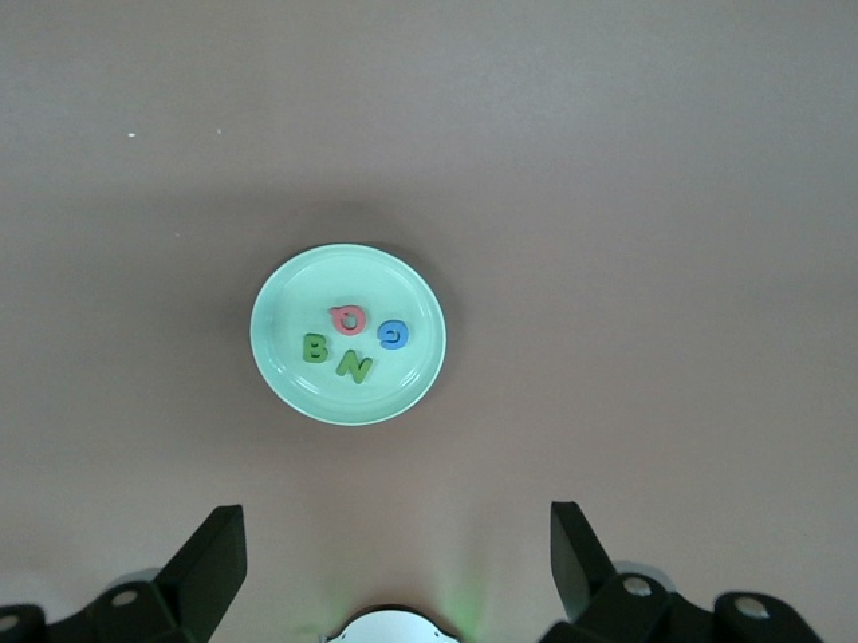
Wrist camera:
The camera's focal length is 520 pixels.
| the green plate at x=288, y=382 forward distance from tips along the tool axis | 39.0 cm |
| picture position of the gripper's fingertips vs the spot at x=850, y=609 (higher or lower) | Higher |
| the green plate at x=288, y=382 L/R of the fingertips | Left |
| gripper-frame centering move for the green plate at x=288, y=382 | Left: 13.9 cm, down: 4.8 cm |
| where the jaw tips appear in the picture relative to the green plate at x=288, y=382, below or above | Below |
